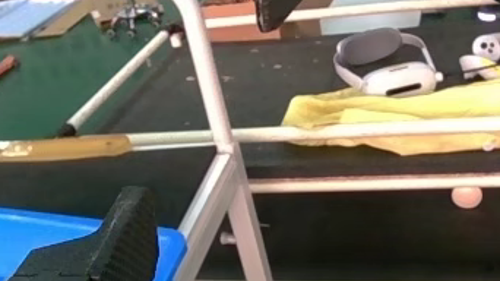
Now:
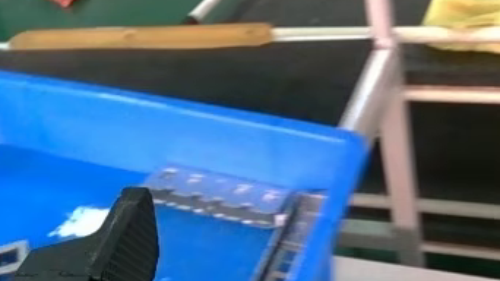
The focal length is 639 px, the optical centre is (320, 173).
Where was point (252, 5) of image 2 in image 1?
[129, 110]
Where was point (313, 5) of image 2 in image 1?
[185, 108]
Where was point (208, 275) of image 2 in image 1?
out of view
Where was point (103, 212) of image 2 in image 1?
out of view
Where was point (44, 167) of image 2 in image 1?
out of view
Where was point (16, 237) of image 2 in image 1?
out of view
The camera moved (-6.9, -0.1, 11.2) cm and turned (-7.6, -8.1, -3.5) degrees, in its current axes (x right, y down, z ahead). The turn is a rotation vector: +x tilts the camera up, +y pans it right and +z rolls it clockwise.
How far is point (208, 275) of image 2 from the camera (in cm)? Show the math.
Match in image 1: out of view, so can't triangulate
Depth ≈ 45.0 cm
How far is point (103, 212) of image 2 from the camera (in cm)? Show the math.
Match in image 1: out of view, so can't triangulate
Depth ≈ 50.3 cm
